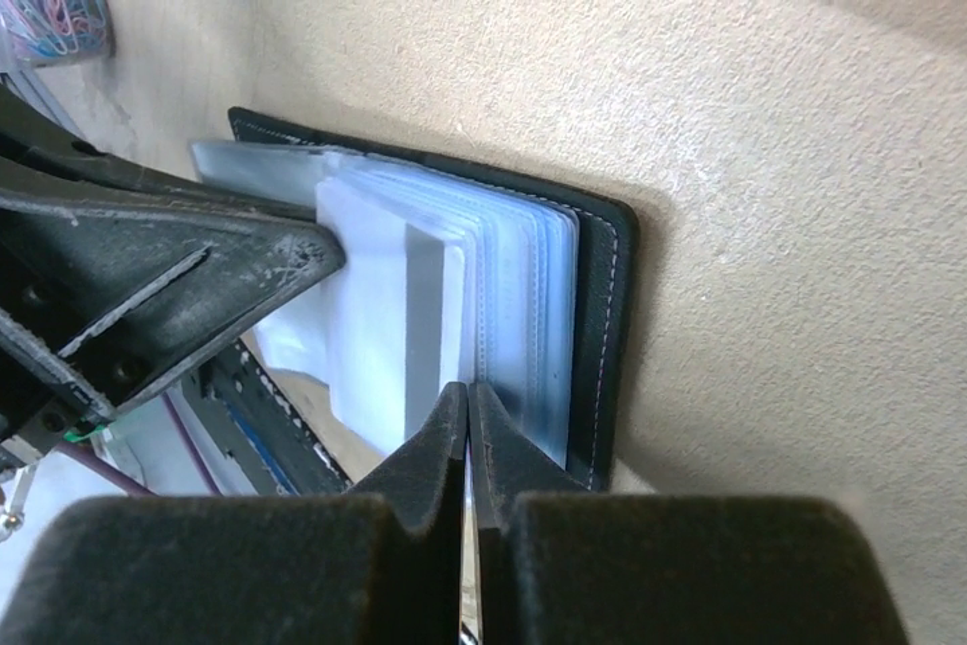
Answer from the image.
[request] Please say if the wallet at pixel (609, 222) is on the left or right of the tool.
[reply] Right
